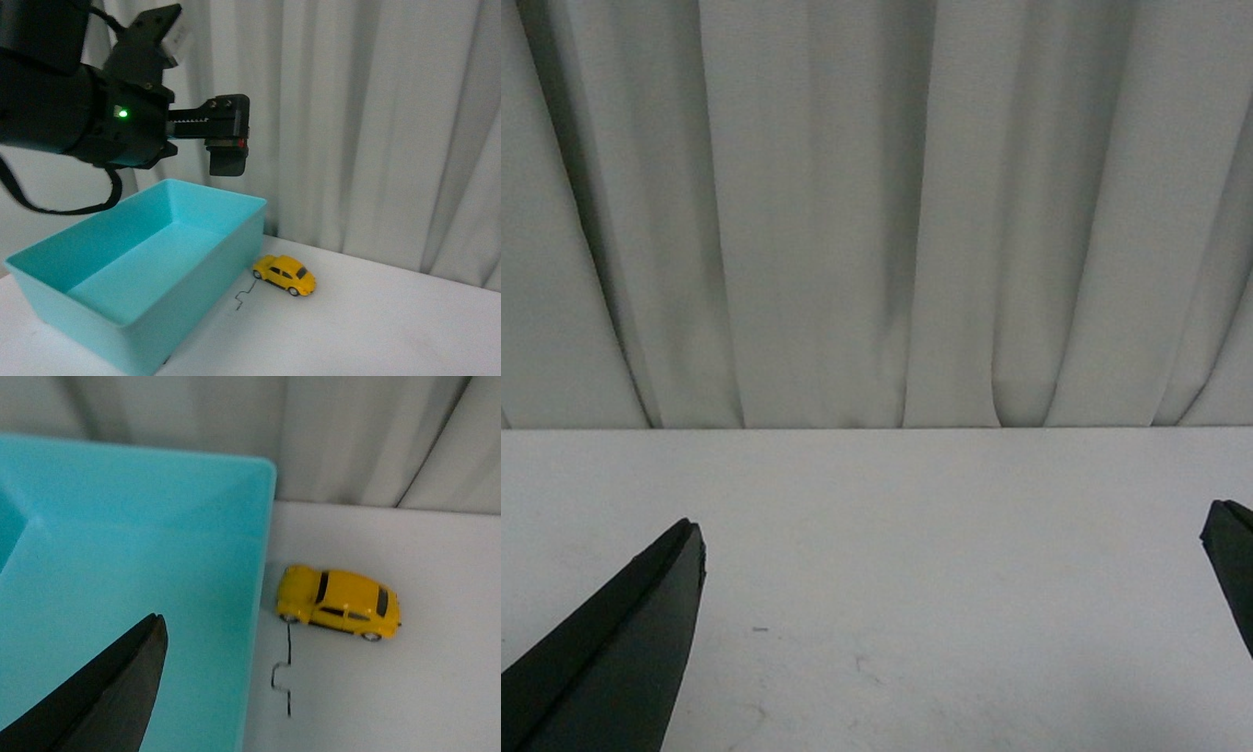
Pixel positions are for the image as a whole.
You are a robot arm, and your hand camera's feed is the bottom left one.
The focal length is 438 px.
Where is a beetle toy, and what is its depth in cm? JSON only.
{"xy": [339, 602], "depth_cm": 34.4}
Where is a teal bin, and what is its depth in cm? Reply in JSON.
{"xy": [258, 486], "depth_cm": 35.5}
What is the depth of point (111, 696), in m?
0.07
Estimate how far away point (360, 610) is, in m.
0.34
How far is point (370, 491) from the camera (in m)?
0.43
